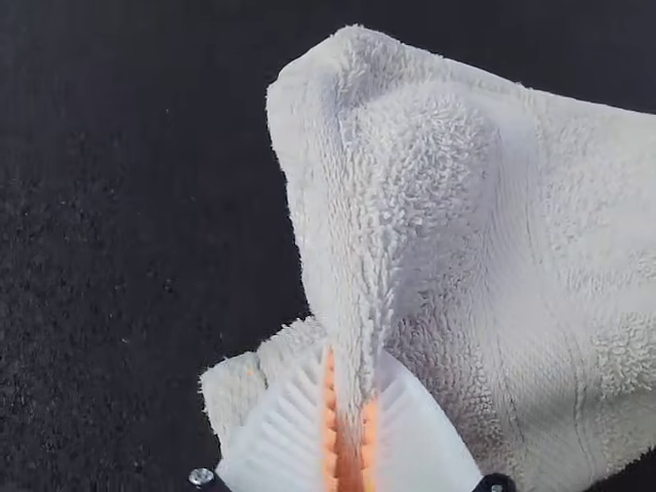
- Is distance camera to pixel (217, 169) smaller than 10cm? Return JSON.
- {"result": false}
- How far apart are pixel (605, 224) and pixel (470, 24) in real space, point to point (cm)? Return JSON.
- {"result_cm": 10.3}
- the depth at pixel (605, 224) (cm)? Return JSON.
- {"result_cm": 14.5}
